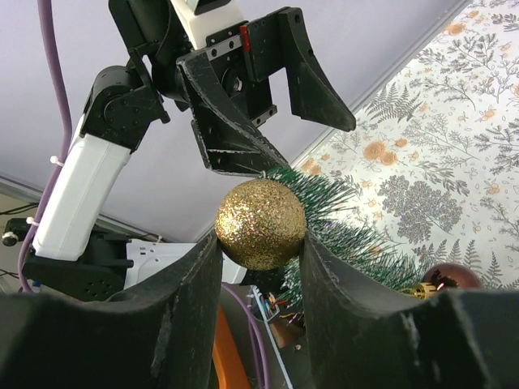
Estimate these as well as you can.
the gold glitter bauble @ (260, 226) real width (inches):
1.4
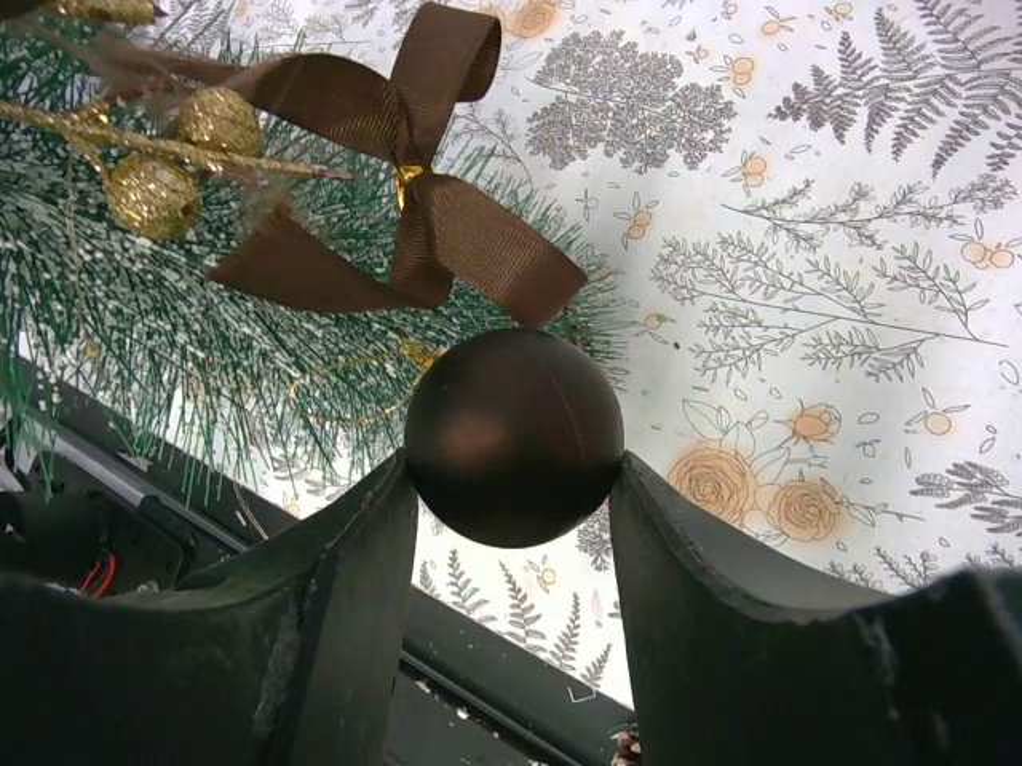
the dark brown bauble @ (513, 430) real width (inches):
1.8
